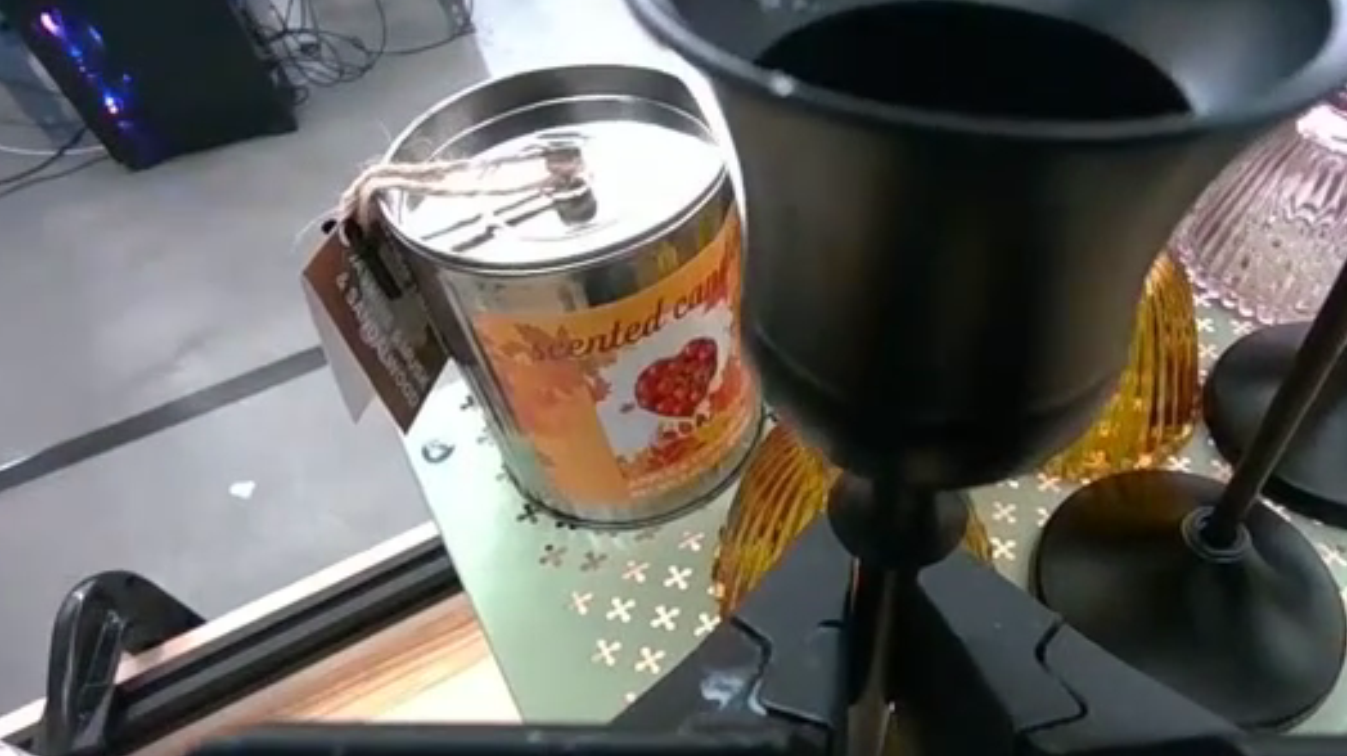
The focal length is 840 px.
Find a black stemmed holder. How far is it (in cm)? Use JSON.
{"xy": [1178, 572], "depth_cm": 18.9}
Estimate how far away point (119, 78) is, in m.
2.276
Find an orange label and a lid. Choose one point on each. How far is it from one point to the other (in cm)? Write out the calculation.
Orange label: at (623, 379), depth ≈ 18.2 cm
Lid: at (602, 163), depth ≈ 18.4 cm
Gap across the image ≈ 4.8 cm
Depth gap = 18.4 - 18.2 = 0.2 cm
Straight-line distance = sqrt(gap across the image^2 + depth gap^2) = sqrt(4.8^2 + 0.2^2) = 4.8 cm
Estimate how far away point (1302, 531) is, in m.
0.212
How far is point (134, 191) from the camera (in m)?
2.326
